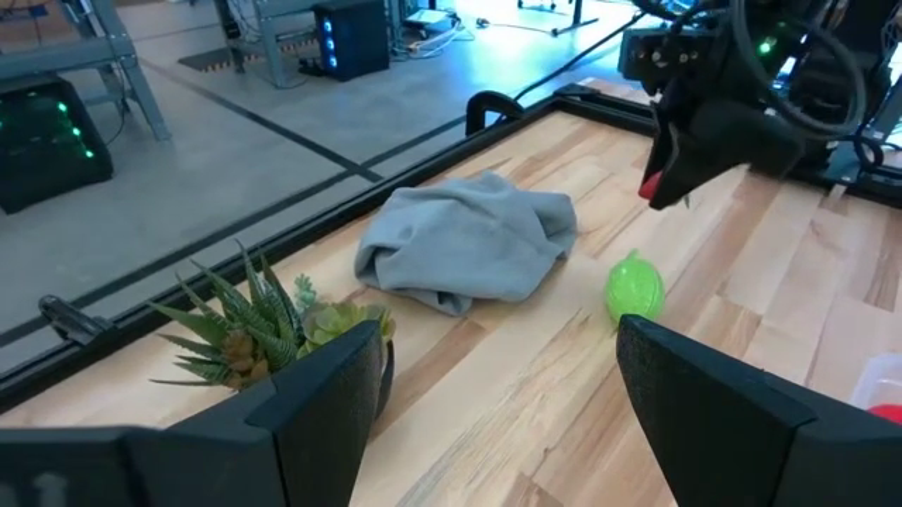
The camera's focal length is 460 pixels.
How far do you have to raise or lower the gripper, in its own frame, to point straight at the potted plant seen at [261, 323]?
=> Down: 0.077 meters
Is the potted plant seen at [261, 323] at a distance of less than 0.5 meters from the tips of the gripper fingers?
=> Yep
